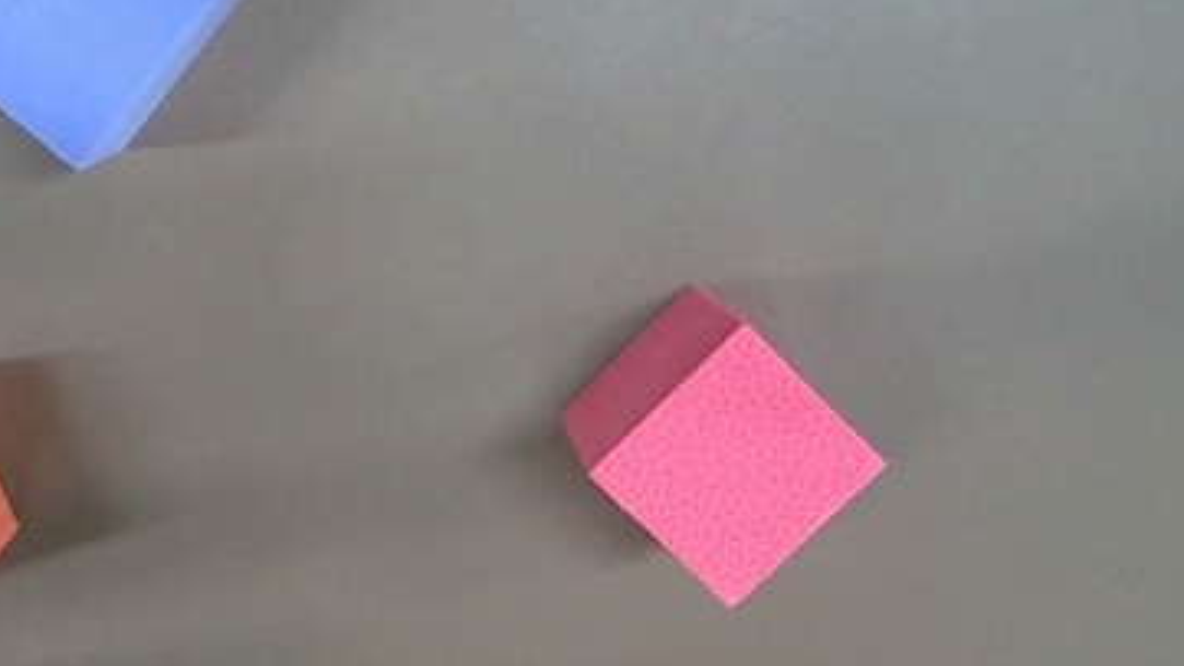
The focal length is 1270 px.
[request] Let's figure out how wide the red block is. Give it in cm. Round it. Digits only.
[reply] 8
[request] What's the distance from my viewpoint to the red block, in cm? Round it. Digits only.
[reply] 35
